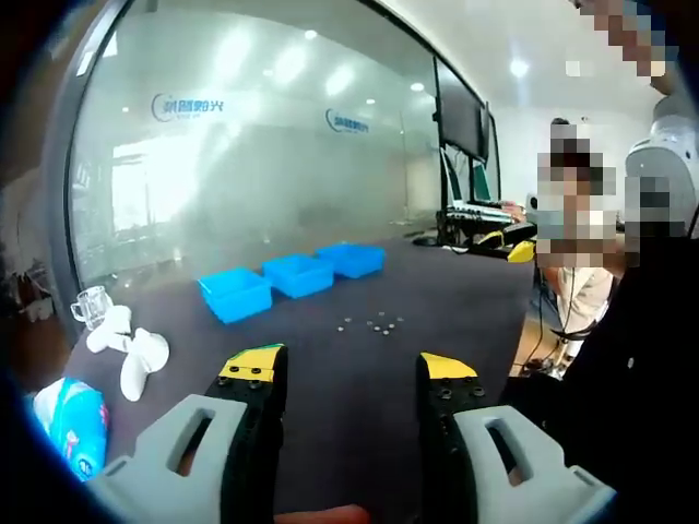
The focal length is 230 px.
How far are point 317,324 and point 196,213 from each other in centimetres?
48.7

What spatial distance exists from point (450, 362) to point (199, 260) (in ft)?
2.27

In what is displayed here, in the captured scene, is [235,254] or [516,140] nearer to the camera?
[235,254]

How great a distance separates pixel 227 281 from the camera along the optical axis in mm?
474

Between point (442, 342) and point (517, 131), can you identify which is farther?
point (517, 131)

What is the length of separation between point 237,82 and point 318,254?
633 mm

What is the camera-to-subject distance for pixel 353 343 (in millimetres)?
309

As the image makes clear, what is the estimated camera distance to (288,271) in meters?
0.60

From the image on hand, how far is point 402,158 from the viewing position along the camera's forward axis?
1.18 m

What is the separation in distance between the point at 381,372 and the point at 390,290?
251 mm

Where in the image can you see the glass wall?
(251, 164)

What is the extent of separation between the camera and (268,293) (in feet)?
1.36

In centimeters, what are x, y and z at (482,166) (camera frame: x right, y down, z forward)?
(83.2, -56.5, 129.4)

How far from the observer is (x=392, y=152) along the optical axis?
1.11 metres

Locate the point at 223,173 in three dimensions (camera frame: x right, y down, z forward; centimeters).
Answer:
(-39.3, -23.4, 57.6)

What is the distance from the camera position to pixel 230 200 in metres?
0.61

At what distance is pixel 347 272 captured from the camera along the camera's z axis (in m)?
0.58

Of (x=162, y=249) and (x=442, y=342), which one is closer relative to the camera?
(x=442, y=342)
